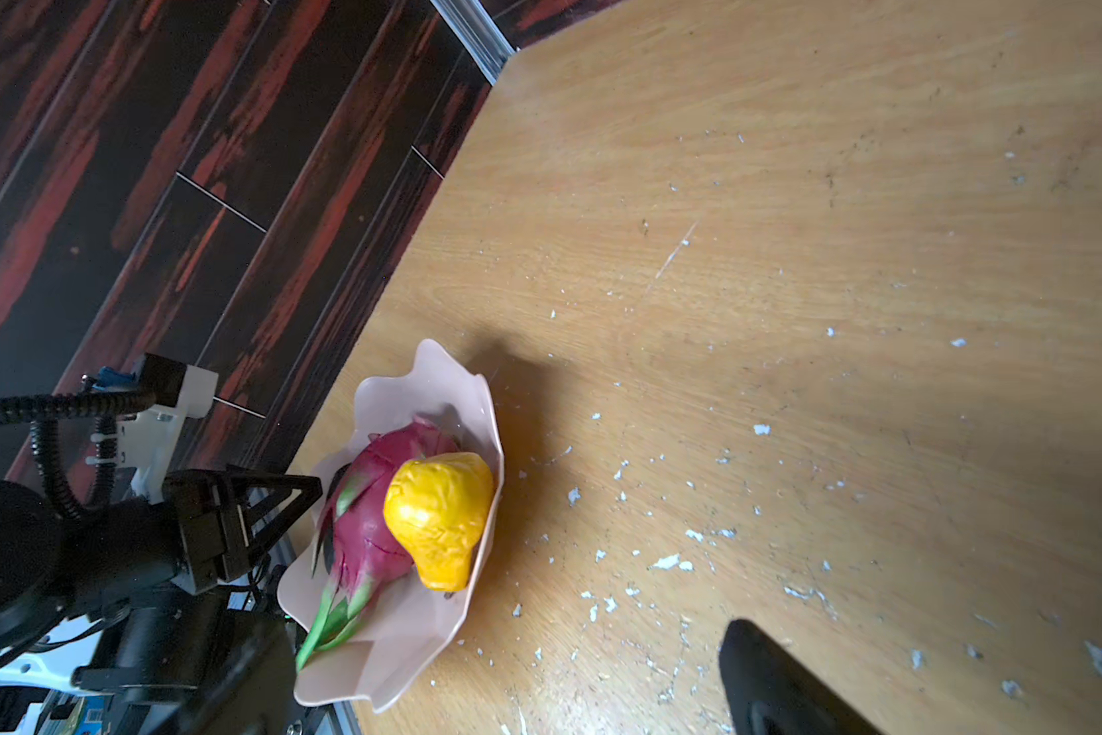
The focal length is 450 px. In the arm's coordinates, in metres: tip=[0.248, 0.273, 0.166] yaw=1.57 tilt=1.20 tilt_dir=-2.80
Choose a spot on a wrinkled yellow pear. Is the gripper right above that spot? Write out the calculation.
Wrinkled yellow pear: at (439, 498)
Where the gripper would land: (749, 692)
Error right in the picture ≈ -0.116 m
Error up in the picture ≈ 0.088 m
Picture right, in the arm's axes = (cos(yaw), sin(yaw)) = (cos(1.57), sin(1.57)) = (0.001, 1.000)
Picture up, in the arm's axes = (-sin(yaw), cos(yaw)) = (-1.000, 0.001)
Move = error right × picture right + error up × picture up = -0.116 × (0.001, 1.000) + 0.088 × (-1.000, 0.001) = (-0.088, -0.116) m
Target = tip + move = (0.248, 0.273) + (-0.088, -0.116) = (0.160, 0.157) m
Distance to move = √((-0.088)² + (-0.116)²) = 0.146 m
Lined up (within 0.02 m)? 0.146 ≥ 0.02, so no
